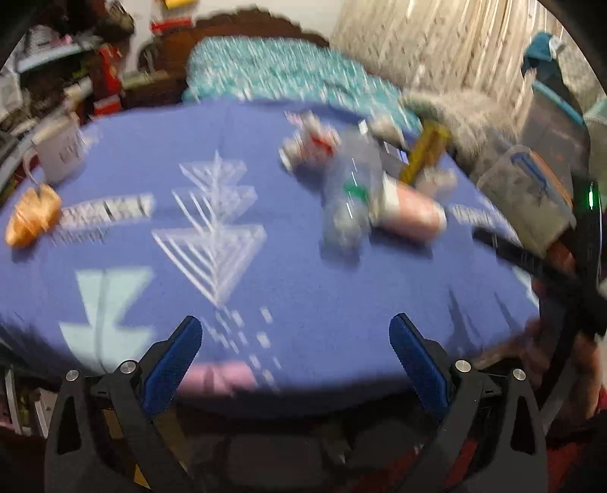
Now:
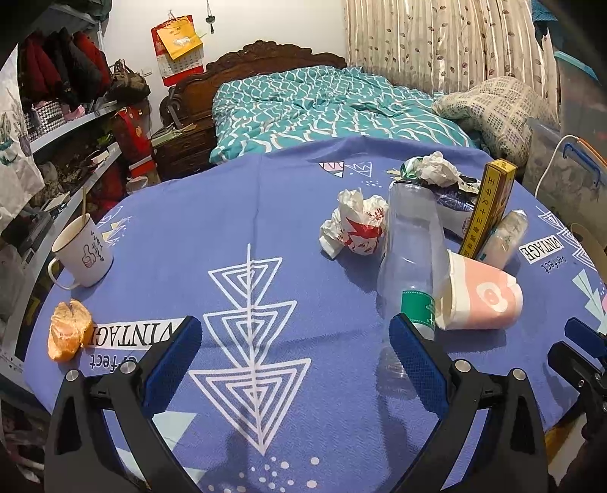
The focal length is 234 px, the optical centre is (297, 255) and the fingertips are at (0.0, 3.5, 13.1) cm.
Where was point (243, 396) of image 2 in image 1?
[201, 251]
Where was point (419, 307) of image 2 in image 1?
[358, 192]
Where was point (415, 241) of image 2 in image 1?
[358, 158]
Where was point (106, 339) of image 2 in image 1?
[70, 218]
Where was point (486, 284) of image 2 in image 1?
[414, 199]
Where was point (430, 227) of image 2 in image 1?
[371, 155]
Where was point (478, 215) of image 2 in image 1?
[412, 156]
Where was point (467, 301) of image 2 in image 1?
[397, 204]
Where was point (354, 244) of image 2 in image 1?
[309, 154]
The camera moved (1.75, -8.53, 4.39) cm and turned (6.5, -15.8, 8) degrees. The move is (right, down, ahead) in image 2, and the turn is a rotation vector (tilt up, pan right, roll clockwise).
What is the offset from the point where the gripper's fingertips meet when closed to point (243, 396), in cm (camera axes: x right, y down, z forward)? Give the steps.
In image 1: (201, 251)
Lens distortion: too large to triangulate
Estimated depth ≈ 15.7 cm
Right of the camera ≈ -4.3 cm
Down from the camera ≈ 11.2 cm
Offset = (right, down, depth) - fingertips = (-4.3, 11.2, 15.7) - (0.0, 3.5, 13.1) = (-4.3, 7.7, 2.6) cm
If I closed now, would that point be between the fingertips? no
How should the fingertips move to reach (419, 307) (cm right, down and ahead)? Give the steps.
In image 1: (358, 192)
Lens distortion: too large to triangulate
Estimated depth ≈ 14.3 cm
Right of the camera ≈ 8.4 cm
Down from the camera ≈ 3.6 cm
Offset = (right, down, depth) - fingertips = (8.4, 3.6, 14.3) - (0.0, 3.5, 13.1) = (8.4, 0.1, 1.2) cm
If I closed now, would that point be between the fingertips? no
